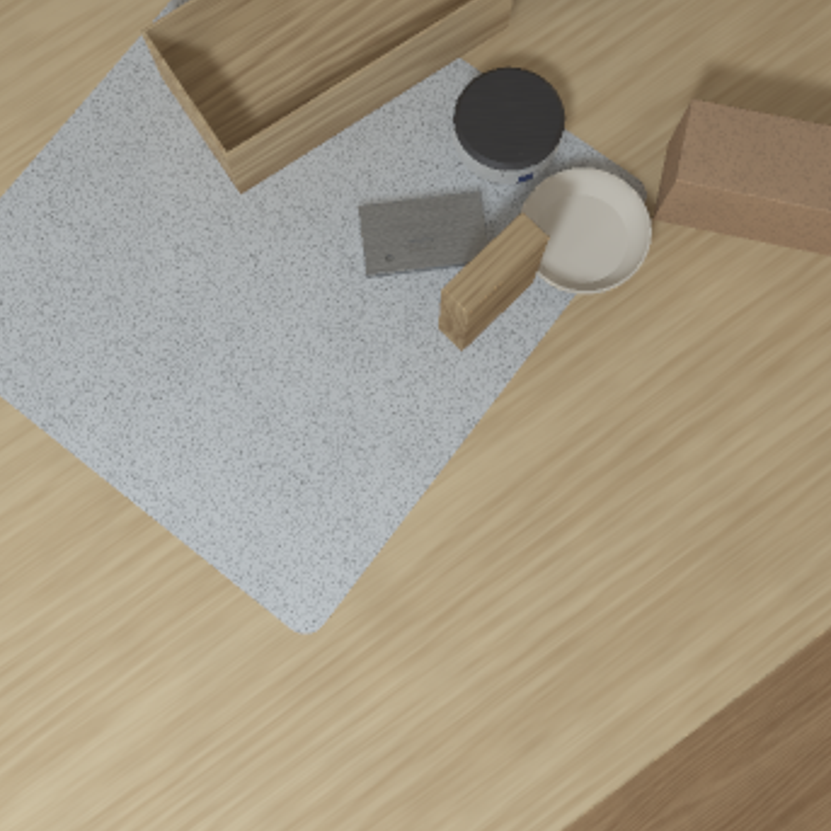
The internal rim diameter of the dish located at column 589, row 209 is 0.096 m.
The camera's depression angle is 79°.
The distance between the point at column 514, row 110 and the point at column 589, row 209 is 0.095 m.
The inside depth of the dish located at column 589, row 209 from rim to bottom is 0.019 m.
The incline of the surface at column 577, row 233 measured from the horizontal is 0°.
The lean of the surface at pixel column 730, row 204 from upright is 1°.
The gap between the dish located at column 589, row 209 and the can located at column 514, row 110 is 0.011 m.
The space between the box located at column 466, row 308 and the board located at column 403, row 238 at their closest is 0.009 m.
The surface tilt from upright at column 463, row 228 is 90°.
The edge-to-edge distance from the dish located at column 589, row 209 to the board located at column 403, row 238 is 0.025 m.
